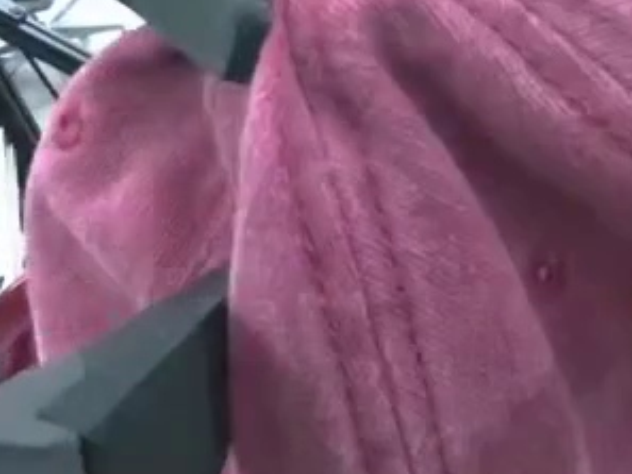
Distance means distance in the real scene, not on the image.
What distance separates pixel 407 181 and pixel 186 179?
0.039 m

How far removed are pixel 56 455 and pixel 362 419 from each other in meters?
0.039

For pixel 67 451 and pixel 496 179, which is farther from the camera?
pixel 496 179

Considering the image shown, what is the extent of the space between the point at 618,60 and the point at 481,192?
24 millimetres

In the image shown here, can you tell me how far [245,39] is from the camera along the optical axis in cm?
8.7

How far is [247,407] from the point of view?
0.093 meters

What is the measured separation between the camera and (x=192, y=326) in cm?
8.2

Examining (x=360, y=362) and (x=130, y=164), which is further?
(x=130, y=164)

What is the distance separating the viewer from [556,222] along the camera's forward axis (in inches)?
3.64

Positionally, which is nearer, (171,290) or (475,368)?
(475,368)

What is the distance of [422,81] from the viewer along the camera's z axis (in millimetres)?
87

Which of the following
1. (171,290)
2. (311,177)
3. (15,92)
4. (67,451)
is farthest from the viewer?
(15,92)

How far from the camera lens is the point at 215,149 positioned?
0.357ft

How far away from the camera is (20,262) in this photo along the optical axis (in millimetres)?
647

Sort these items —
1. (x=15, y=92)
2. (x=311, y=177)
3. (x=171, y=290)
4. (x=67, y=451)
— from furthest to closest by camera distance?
(x=15, y=92)
(x=171, y=290)
(x=311, y=177)
(x=67, y=451)

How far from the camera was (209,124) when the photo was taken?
109mm

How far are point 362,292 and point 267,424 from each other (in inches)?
0.86

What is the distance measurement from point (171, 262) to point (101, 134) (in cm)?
2.5

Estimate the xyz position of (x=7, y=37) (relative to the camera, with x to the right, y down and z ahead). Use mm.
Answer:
(-252, -165, 585)

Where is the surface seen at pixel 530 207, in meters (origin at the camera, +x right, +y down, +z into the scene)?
(0.029, -0.004, 0.092)

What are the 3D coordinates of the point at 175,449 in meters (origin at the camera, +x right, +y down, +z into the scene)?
(-0.015, 0.023, 0.079)

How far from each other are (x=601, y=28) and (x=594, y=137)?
1.4 cm

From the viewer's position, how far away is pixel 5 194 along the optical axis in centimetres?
64.9
